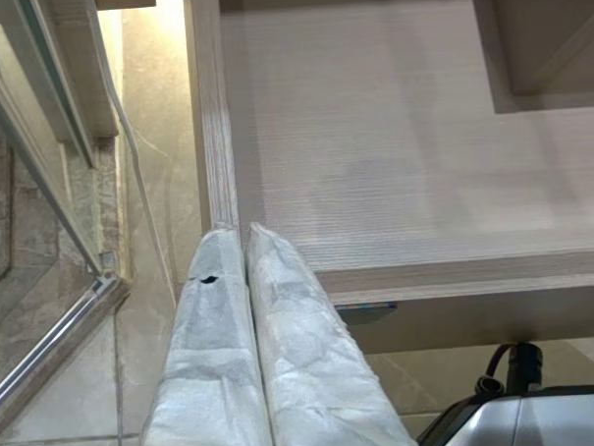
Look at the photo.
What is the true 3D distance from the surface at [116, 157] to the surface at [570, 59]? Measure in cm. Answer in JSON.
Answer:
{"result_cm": 38.6}
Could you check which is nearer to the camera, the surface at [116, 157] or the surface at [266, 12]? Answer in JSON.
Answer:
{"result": "surface at [266, 12]"}
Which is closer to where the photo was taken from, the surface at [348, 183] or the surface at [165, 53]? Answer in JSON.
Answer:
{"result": "surface at [348, 183]"}
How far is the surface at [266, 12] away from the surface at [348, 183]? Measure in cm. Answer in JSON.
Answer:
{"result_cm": 13.7}
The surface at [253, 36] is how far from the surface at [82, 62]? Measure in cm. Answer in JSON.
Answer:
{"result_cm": 13.7}
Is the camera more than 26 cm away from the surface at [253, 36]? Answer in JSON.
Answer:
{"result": true}
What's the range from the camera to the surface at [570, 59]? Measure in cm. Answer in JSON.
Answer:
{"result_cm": 43.1}
